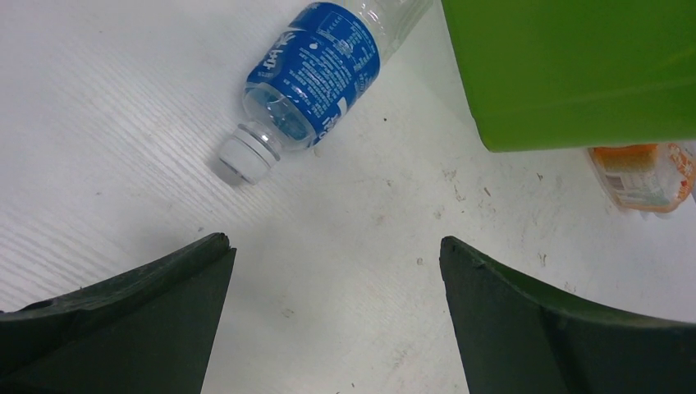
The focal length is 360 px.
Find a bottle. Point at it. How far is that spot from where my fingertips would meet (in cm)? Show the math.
Where the fingertips would meet: at (333, 241), depth ≈ 14.9 cm
Bottle: at (315, 73), depth ≈ 20.2 cm
Forward = object depth - fingertip depth = 20.2 - 14.9 = 5.3 cm
Right of the fingertips ≈ -1.2 cm
Down from the fingertips ≈ -9.0 cm
Straight-line distance = √(forward² + right² + down²) = √(5.3² + (-1.2)² + (-9.0)²) = 10.5 cm
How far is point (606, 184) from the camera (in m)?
0.470
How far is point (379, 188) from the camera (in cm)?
29.6
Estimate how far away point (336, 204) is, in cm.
27.7
